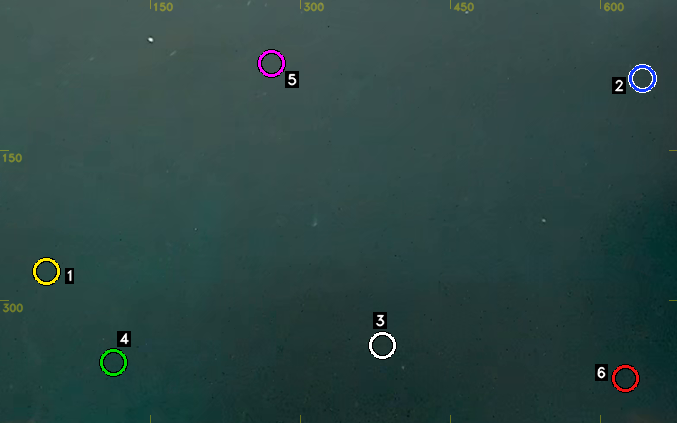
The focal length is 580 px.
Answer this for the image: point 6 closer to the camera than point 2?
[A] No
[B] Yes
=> [B]
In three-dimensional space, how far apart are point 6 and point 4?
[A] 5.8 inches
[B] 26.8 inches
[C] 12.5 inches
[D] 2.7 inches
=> [A]
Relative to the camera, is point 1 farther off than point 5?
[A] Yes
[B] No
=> [B]
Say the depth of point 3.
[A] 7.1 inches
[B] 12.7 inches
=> [A]
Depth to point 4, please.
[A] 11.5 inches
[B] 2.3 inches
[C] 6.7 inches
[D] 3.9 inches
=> [C]
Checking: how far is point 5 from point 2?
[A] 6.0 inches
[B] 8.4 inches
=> [A]
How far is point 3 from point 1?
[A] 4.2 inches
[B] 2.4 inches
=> [A]
